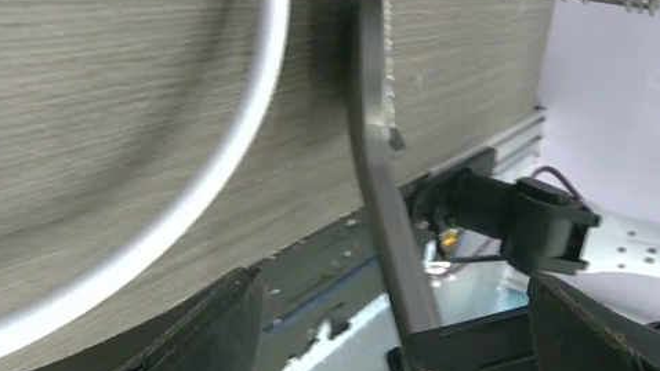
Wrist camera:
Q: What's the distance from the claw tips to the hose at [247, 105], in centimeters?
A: roughly 14.5cm
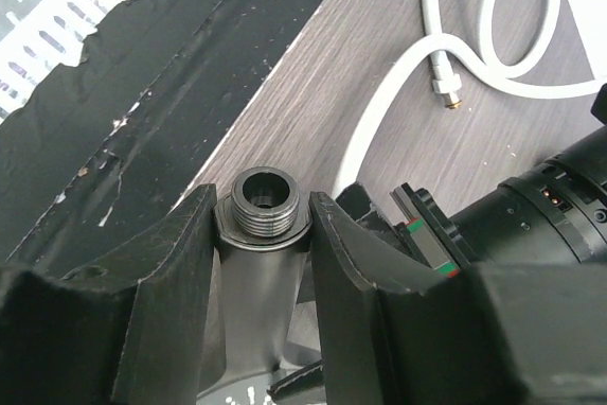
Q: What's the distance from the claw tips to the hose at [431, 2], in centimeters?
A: roughly 31.3cm
